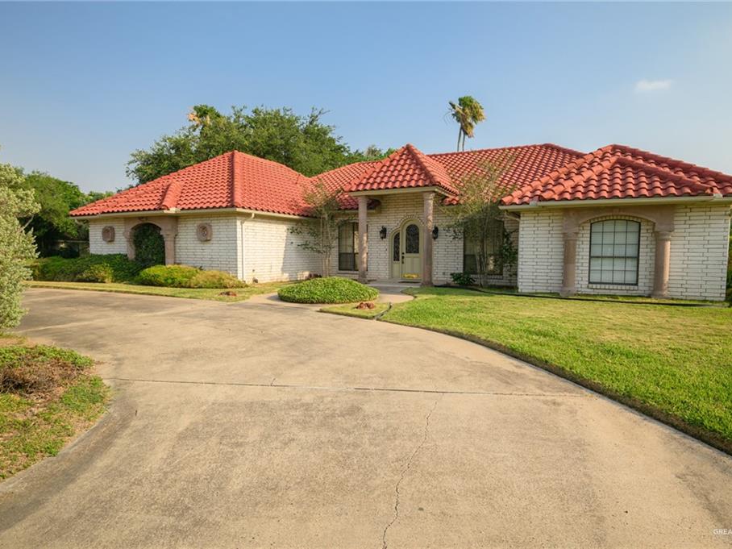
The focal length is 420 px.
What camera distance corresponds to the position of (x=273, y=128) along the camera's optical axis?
31263 millimetres

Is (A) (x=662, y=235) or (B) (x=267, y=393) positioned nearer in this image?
(B) (x=267, y=393)

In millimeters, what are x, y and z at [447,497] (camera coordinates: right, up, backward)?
(574, -1558, -2933)

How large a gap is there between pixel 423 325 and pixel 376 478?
18.0 ft

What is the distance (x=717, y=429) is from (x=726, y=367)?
6.96ft

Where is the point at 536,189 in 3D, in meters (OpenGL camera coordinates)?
(5.30, 2.66, -12.97)

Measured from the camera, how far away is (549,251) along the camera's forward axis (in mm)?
12861

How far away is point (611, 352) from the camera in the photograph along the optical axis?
6.09 metres

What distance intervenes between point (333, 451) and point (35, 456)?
8.09 feet

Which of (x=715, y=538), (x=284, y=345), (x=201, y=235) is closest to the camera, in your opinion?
(x=715, y=538)

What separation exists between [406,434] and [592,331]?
16.8 feet

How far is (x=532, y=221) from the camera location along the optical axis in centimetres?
1297

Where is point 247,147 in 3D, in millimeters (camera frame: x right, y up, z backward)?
(-8465, 9083, -30139)

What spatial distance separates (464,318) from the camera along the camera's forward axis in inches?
350

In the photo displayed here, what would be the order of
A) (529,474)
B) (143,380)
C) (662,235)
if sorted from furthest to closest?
(662,235) → (143,380) → (529,474)

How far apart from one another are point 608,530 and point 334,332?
5.92m

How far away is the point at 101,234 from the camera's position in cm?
1989

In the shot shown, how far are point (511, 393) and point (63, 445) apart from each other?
4.52 metres

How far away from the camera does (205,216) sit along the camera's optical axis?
17177 millimetres

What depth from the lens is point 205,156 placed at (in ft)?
100

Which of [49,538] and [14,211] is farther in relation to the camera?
[14,211]

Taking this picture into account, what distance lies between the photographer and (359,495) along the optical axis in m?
2.96

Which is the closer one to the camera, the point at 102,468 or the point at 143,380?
the point at 102,468
